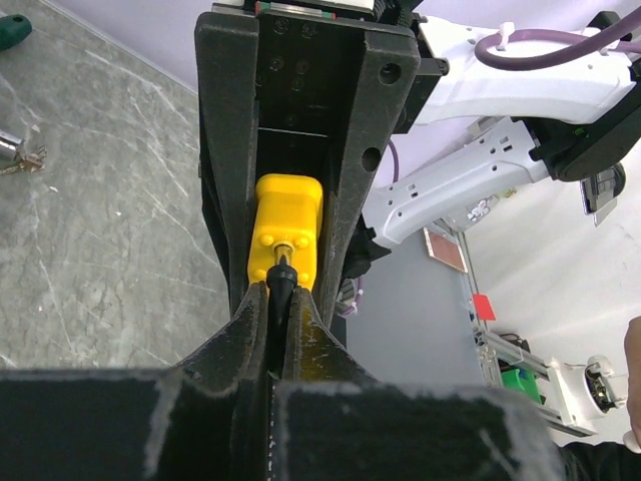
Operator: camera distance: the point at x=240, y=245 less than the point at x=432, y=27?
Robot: yep
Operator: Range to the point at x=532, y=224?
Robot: 146.9 cm
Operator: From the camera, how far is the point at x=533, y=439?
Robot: 3.2 cm
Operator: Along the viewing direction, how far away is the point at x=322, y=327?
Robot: 10.3 cm
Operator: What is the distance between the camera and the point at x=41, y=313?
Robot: 37.3 cm
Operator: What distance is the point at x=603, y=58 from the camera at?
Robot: 34.3 cm
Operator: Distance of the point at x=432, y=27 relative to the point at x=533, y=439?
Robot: 32.5 cm
